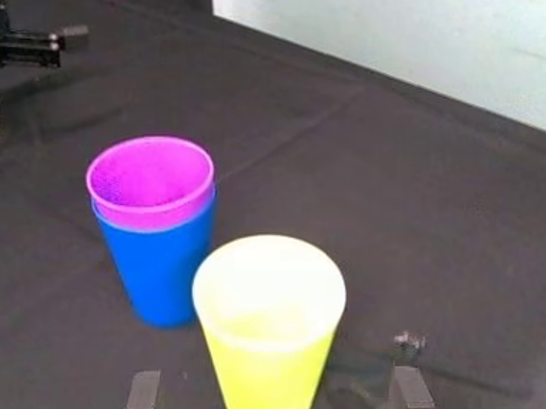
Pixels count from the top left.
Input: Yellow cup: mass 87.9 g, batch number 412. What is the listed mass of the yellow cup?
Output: The yellow cup's listed mass is 87.9 g.
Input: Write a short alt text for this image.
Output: A yellow cup stands beside a purple cup nested in a blue one on a dark surface.
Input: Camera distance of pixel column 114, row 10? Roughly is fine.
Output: Looks like 723mm.
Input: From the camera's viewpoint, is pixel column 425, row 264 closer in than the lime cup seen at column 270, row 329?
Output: No
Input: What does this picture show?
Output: It shows a close view of colorful cups on a dark surface, with the tips of a gripper at the bottom edge.
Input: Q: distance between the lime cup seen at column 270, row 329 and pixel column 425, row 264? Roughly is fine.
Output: Looks like 137mm.
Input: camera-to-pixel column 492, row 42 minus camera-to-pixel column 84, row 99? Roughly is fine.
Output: Close to 229mm.
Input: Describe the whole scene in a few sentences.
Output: Three brightly colored cups stand on a dark, cloth-like surface: a purple one nested inside a blue one, and a yellow one in front of them to the right. Two gripper tips show at the bottom edge, and part of a dark mechanical object is visible at the upper left. A pale surface fills the upper right corner.
